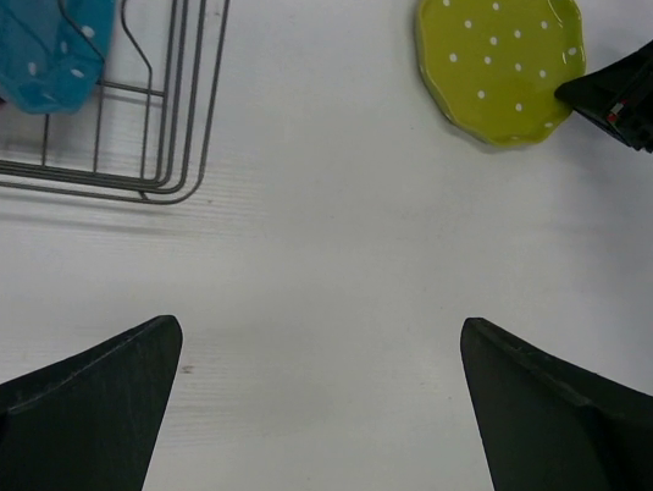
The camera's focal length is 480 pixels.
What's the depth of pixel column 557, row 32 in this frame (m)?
0.482 meters

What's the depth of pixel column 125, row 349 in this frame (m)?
0.113 meters

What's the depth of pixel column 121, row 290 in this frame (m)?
0.351 meters

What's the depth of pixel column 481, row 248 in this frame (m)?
0.459 meters

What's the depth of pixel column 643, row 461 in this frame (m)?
0.060 meters

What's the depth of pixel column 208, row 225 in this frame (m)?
0.373 meters

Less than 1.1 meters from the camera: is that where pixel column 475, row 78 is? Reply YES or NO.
YES

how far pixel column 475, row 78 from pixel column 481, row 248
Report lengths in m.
0.159 meters

